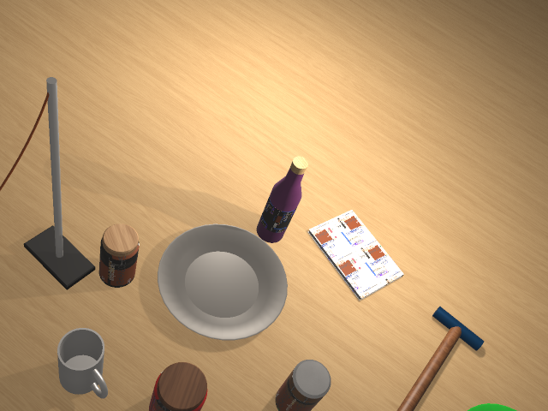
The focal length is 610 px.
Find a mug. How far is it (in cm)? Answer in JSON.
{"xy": [81, 355], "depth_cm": 103.8}
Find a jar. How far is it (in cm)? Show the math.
Location: (179, 389)
Edge pixels: (154, 386), (206, 386)
Apparent size = 206 - 154 = 52 px
Actual size ≈ 8.0 cm
Depth = focal length * actual size / apparent size = 610 * 8.0 / 52 = 93.8 cm
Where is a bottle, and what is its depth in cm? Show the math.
Location: (282, 203)
Edge pixels: (271, 193), (297, 205)
Apparent size = sqrt((297 - 271)^2 + (205 - 193)^2) = 29 px
Actual size ≈ 5.7 cm
Depth = focal length * actual size / apparent size = 610 * 5.7 / 29 = 119.9 cm
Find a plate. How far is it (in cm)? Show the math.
Location: (222, 282)
Edge pixels: (157, 282), (286, 282)
Apparent size = 286 - 157 = 129 px
Actual size ≈ 25.2 cm
Depth = focal length * actual size / apparent size = 610 * 25.2 / 129 = 119.2 cm
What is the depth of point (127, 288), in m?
1.136
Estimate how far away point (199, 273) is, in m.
1.190
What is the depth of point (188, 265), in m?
1.194
